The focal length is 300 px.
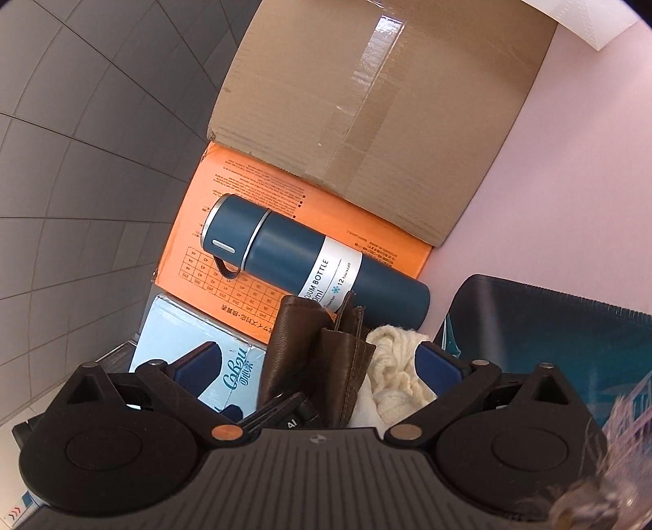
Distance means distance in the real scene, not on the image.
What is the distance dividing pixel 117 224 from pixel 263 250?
3088 mm

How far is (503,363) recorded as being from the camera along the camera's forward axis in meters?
0.15

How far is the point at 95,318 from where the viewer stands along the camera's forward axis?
2776 millimetres

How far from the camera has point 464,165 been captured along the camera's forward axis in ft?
0.86

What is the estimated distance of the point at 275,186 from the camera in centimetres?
32.6

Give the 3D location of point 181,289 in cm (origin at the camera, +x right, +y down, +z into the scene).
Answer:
(-16.5, 2.2, 35.3)

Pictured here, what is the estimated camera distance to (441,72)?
0.729 feet

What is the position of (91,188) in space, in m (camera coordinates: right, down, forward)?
(-1.870, -0.691, 1.968)

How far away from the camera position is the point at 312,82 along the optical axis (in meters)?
0.25

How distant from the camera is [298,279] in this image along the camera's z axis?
0.903ft

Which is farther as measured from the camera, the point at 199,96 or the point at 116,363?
the point at 116,363

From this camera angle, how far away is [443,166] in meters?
0.27

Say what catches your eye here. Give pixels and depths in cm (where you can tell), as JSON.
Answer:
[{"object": "dark mat", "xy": [550, 326], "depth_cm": 12.2}, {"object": "pink bench", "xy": [571, 184]}, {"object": "cream knit", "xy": [395, 359], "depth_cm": 20.5}]

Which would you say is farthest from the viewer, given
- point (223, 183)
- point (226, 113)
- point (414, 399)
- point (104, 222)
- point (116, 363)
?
point (116, 363)

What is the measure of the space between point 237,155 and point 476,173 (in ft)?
0.85

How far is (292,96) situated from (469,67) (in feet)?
0.58

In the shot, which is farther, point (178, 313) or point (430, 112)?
point (178, 313)

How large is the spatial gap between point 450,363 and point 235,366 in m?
0.31
